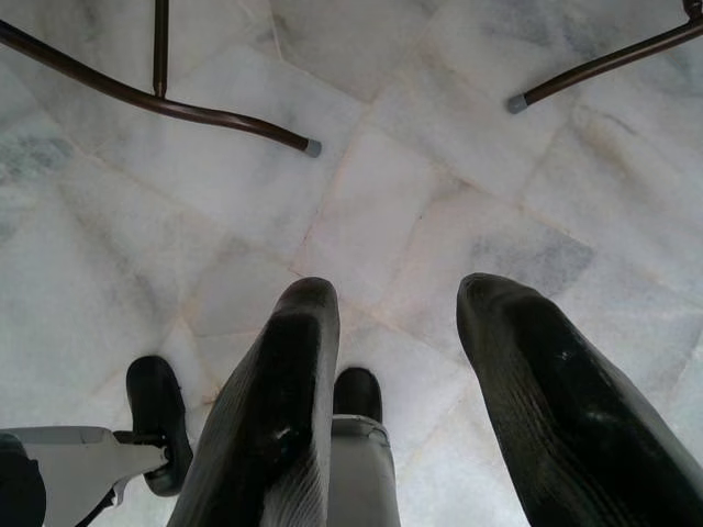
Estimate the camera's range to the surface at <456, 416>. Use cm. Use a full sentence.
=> In this image, the depth of the surface at <456, 416> is roughly 63.5 cm.
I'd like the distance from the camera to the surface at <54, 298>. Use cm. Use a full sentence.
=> Along the camera's viewing axis, the surface at <54, 298> is 68.6 cm out.
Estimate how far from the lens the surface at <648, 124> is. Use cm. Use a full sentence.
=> The estimated depth of the surface at <648, 124> from the camera is 70.6 cm.
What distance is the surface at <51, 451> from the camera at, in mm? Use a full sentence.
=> From the lens, the surface at <51, 451> is about 358 mm away.
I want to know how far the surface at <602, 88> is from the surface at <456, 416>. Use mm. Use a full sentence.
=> The surface at <602, 88> and the surface at <456, 416> sit about 575 mm from each other.
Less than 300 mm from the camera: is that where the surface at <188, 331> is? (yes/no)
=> No
